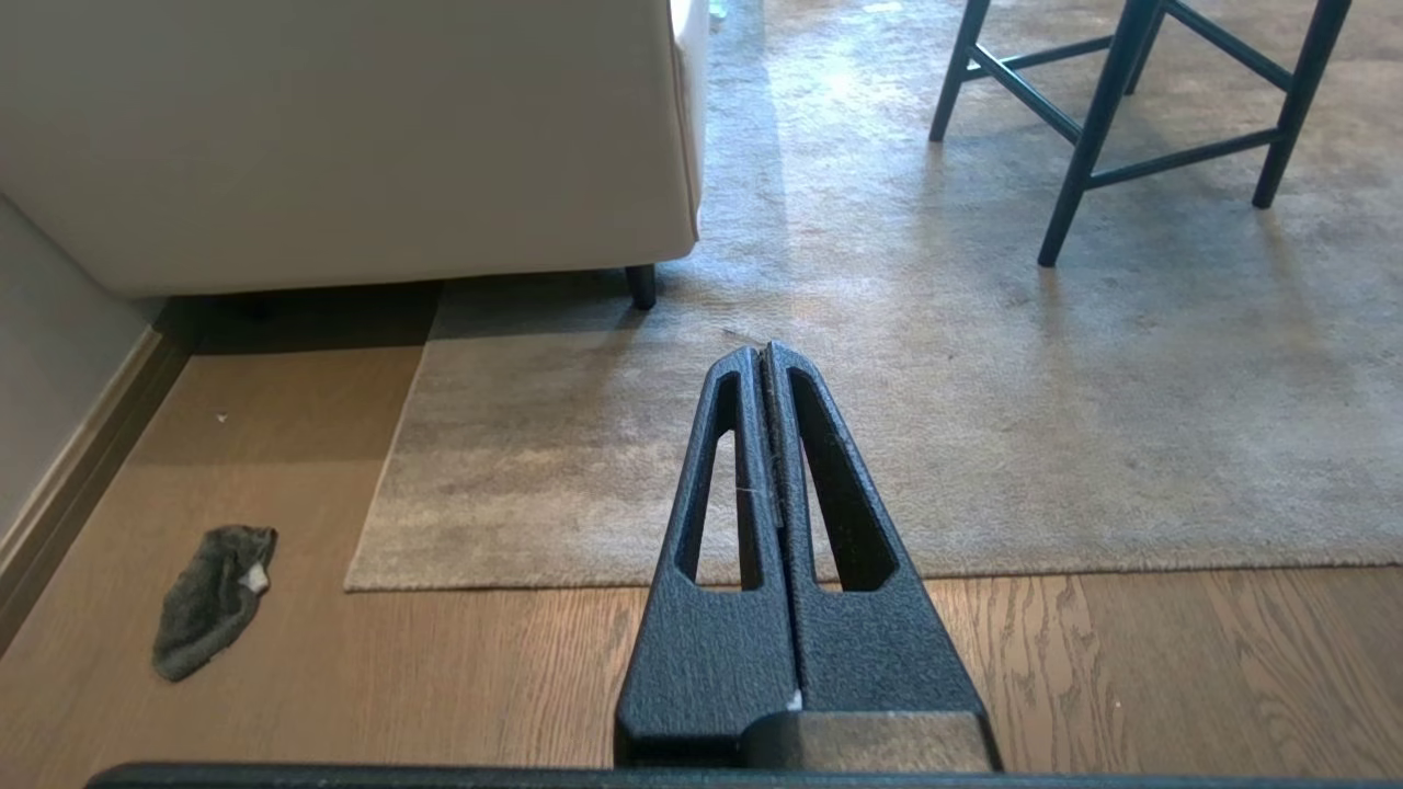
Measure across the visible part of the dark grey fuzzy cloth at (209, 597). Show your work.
Physical size ≈ 9.8 cm
Edge pixels: (179, 579), (248, 622)
Size in pixels = √((248 - 179)² + (622 - 579)²) = 81 px
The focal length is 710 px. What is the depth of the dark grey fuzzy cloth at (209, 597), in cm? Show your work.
Depth = focal length · physical size / size in pixels = 710 · 9.8 / 81 = 85.9 cm
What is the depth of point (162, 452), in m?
1.009
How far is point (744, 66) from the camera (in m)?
1.512
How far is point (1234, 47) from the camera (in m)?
1.057
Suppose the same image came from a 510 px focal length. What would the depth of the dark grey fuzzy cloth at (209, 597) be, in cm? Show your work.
Depth = focal length · physical size / size in pixels = 510 · 9.8 / 81 = 61.7 cm
